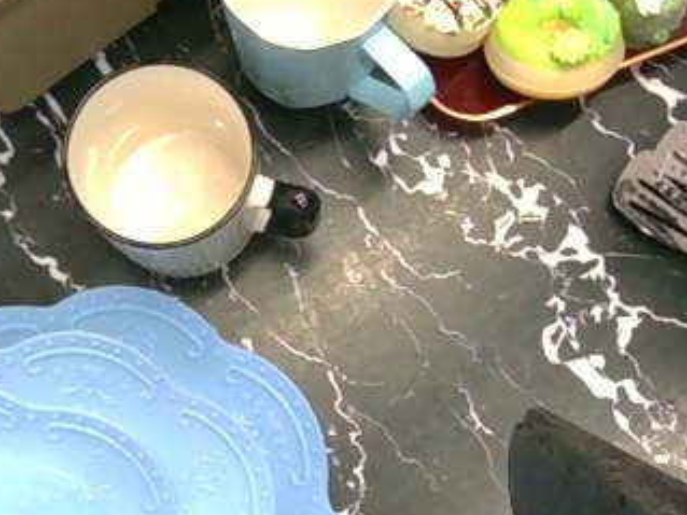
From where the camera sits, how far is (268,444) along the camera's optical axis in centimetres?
47.8

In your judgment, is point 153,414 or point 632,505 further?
point 153,414

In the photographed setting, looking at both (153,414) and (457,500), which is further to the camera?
(457,500)

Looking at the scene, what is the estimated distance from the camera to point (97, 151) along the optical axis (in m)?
0.416

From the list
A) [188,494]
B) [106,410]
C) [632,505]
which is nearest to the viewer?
[632,505]

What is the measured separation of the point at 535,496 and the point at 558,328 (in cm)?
37.9

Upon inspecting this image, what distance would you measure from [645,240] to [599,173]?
4.3cm

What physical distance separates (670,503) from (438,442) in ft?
1.302

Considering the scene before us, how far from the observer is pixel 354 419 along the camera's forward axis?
1.616ft

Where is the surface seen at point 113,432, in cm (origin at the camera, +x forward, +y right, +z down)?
(27.7, -7.1, 5.3)

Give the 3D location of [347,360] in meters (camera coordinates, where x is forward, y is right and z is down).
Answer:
(0.498, 0.001, 0.055)

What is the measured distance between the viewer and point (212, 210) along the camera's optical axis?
1.353 feet

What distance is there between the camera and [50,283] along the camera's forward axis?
498 mm

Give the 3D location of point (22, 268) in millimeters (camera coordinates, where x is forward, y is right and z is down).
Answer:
(498, -177, 6)

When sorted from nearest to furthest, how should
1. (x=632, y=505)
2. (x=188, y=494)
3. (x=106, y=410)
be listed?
1. (x=632, y=505)
2. (x=188, y=494)
3. (x=106, y=410)

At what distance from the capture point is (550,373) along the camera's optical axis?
0.502m

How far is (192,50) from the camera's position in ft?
1.719

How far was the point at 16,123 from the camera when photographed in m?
0.513

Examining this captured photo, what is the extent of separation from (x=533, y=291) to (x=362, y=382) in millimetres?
103

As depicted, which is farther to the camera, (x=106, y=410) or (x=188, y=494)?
(x=106, y=410)

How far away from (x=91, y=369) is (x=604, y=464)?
0.293 metres

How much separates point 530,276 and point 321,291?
0.112 m

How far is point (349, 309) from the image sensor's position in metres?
0.503
